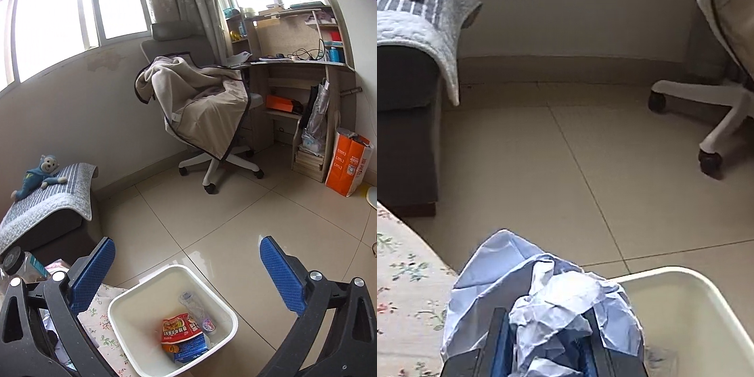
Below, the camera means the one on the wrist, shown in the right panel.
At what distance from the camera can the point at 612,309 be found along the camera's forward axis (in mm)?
114

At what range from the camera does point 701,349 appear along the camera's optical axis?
1.282 feet

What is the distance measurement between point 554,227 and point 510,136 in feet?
1.07

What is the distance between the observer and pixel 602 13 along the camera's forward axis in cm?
121.6

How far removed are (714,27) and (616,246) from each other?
46.7 centimetres

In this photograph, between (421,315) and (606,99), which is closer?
(421,315)

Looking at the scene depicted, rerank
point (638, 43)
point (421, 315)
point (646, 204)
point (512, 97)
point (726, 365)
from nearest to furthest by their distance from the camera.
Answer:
point (421, 315)
point (726, 365)
point (646, 204)
point (512, 97)
point (638, 43)

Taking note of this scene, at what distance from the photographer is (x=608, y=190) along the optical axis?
907 millimetres

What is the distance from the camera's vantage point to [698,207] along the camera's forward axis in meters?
0.91

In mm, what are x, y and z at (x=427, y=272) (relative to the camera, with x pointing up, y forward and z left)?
(-76, 364, 127)

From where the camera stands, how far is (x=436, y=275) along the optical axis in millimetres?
363

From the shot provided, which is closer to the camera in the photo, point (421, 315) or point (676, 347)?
point (421, 315)

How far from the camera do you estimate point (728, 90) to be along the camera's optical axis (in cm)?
113.0

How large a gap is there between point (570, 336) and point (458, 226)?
69.7 cm

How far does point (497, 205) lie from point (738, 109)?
2.292 feet

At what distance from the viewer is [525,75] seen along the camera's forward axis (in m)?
1.27

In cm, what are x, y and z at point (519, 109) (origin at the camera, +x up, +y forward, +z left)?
(21.7, 113.7, 12.3)

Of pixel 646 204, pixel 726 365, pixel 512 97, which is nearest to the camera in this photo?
pixel 726 365

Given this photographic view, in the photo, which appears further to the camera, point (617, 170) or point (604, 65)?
point (604, 65)

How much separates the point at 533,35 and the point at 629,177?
56.1cm

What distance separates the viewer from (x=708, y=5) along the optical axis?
71.4 centimetres

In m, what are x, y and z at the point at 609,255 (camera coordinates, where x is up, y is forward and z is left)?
(-0.123, 0.763, -0.083)

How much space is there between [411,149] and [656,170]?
0.58 meters
